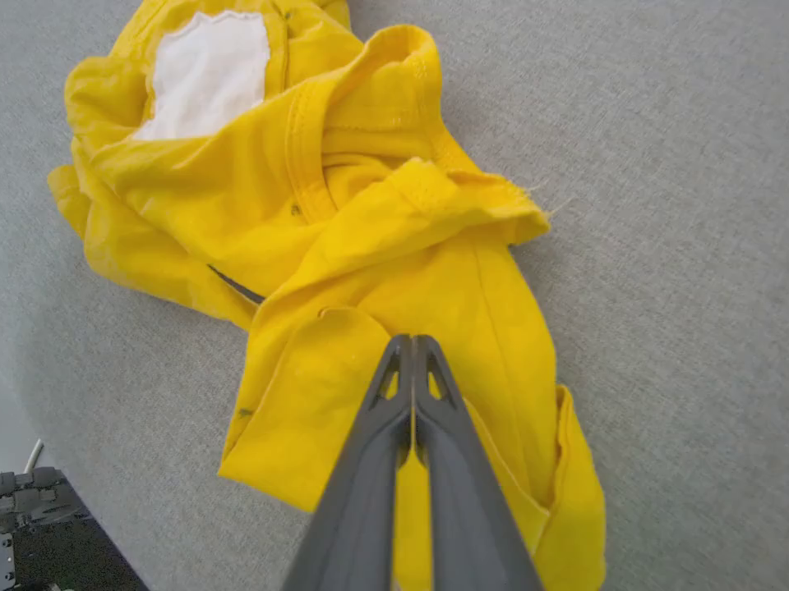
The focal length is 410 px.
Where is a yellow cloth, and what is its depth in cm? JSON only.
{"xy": [351, 222], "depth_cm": 11.7}
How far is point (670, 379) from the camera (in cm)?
13.6
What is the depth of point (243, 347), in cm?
16.3
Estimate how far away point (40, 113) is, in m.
0.222
